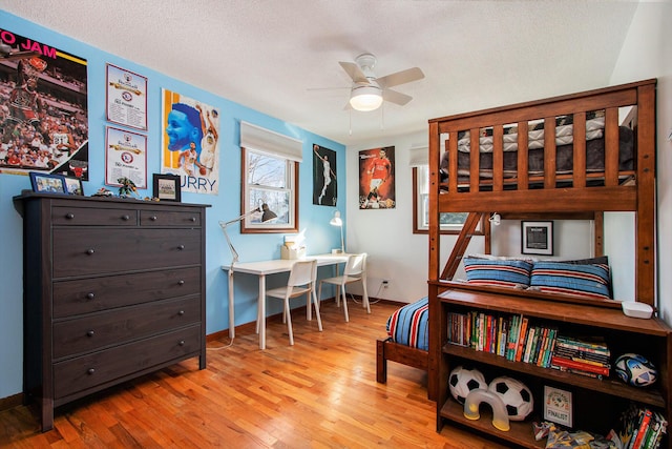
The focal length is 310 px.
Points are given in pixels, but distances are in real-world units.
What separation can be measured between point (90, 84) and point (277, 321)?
286 centimetres

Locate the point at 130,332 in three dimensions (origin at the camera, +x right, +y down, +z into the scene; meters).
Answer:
(-1.38, 0.73, 2.11)

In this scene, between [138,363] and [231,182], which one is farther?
[231,182]

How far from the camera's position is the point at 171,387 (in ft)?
7.40

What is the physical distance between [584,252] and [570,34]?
230 centimetres

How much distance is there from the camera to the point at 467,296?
1.80m

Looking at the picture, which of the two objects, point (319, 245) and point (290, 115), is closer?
point (290, 115)

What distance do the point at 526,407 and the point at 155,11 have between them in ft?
10.1

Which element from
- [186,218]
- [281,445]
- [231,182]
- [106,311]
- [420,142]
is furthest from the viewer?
[420,142]

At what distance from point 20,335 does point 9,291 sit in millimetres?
297

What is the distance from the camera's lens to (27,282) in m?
1.98

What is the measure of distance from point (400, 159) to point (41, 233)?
13.1 feet

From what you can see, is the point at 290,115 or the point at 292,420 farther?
the point at 290,115

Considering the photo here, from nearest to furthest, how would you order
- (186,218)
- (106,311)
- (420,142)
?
1. (106,311)
2. (186,218)
3. (420,142)

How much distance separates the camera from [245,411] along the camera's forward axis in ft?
6.45

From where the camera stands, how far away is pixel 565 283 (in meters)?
2.36

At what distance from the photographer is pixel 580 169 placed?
1.54m

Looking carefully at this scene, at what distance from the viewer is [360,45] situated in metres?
2.25

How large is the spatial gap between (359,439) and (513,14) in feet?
8.67

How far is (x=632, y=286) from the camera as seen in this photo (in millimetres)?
1937

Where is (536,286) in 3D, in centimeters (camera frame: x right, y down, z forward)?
(158, 49, 249)

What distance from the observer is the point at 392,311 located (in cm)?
427

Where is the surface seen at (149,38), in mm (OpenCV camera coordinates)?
(-1301, -1298, 2199)
